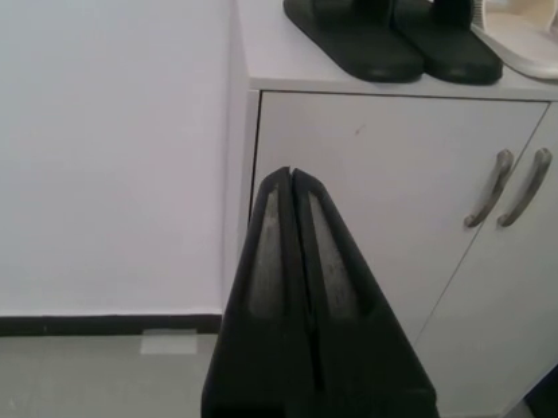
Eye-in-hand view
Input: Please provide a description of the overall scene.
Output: A black gripper extends upward from the bottom of the view, in front of white furniture with two metal handles. Dark objects and a pale item rest on top of the furniture. To the left are a plain pale wall with a dark baseboard and a light grey floor.
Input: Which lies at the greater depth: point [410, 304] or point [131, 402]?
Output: Point [131, 402].
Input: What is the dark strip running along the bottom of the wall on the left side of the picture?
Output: A baseboard.
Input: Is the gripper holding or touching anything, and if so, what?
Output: The gripper does not appear to be holding or touching anything.
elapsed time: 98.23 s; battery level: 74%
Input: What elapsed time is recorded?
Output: The recorded elapsed time is 98.23 s.
